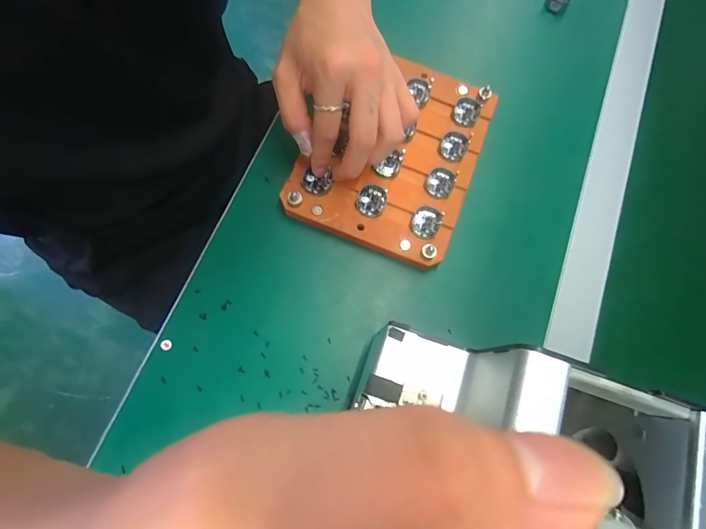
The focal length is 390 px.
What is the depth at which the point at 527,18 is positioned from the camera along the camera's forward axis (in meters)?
0.458

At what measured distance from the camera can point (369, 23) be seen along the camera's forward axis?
29.4 centimetres

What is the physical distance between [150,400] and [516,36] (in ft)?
1.783

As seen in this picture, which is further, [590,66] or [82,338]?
[82,338]

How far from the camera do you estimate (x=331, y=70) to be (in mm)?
264

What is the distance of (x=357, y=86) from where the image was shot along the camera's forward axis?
27.4 centimetres

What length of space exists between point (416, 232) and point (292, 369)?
15.3cm

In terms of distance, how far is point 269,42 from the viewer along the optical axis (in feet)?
4.471

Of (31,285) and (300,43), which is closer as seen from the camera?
(300,43)

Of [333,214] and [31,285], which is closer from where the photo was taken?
[333,214]

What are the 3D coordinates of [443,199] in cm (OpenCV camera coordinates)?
(8.0, -5.7, 34.2)

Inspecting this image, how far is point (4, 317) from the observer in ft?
3.166

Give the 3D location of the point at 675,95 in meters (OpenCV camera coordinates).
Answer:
(0.837, -0.438, 1.005)

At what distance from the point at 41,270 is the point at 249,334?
3.439 ft

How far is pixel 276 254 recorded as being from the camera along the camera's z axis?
1.102ft

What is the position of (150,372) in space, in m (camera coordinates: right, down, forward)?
(-0.155, 0.083, 0.298)

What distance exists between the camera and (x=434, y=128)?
0.363 m

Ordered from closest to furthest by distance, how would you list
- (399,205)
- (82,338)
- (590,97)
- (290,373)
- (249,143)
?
(290,373) < (399,205) < (590,97) < (249,143) < (82,338)

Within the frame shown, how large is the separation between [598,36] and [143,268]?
1.875 ft

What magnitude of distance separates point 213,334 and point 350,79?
0.720ft

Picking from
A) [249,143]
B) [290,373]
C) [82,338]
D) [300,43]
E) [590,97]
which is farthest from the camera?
[82,338]

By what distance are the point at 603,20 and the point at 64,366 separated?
122.1cm

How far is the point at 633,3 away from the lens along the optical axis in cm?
46.2
